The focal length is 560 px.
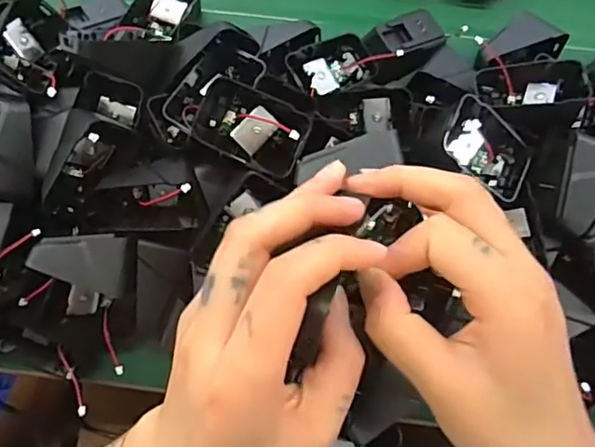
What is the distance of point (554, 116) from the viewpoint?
1.255ft

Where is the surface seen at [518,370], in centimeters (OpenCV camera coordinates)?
(8.2, 5.3, 22.5)

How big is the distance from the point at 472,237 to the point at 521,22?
0.27 m

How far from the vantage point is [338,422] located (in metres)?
0.24

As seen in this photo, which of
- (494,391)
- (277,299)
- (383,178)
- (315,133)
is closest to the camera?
(277,299)

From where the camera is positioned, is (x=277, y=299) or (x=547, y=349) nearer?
(x=277, y=299)

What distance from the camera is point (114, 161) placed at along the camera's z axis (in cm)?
36.8

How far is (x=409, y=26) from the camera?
1.378 feet

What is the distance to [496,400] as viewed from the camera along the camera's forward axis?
22.7cm

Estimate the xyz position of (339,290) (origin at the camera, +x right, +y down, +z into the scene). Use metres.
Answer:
(0.018, 0.027, 0.253)

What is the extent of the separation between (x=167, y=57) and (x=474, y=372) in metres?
0.29

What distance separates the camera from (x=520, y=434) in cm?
22.9

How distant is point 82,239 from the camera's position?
0.36 m

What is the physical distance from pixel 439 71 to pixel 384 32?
5.2 cm

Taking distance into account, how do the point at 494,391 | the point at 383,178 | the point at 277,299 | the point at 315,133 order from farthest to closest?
the point at 315,133, the point at 383,178, the point at 494,391, the point at 277,299

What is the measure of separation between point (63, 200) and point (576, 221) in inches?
13.15

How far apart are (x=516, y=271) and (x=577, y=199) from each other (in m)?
0.18

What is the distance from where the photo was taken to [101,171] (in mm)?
369

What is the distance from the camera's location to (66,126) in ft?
1.16

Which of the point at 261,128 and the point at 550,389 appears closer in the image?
the point at 550,389

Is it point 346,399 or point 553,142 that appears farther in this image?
point 553,142

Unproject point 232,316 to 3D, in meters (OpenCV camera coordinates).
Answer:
(-0.025, 0.033, 0.214)

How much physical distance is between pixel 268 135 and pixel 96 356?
20.6 centimetres
